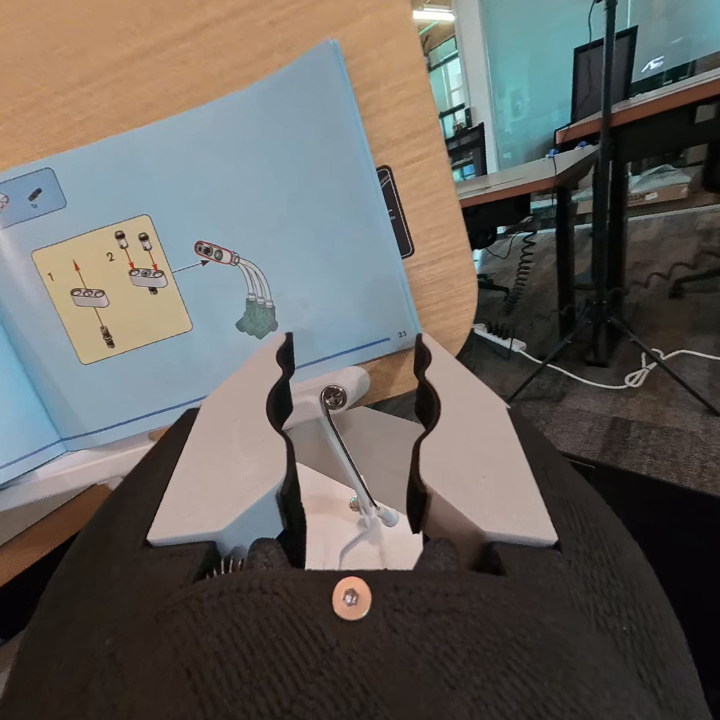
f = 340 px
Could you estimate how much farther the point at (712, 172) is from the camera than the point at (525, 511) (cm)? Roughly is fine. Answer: 128 centimeters
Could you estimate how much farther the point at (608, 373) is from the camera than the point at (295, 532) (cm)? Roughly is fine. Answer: 107 centimeters
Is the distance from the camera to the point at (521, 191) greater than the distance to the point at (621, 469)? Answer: yes
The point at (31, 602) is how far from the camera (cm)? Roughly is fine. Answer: 32 centimeters
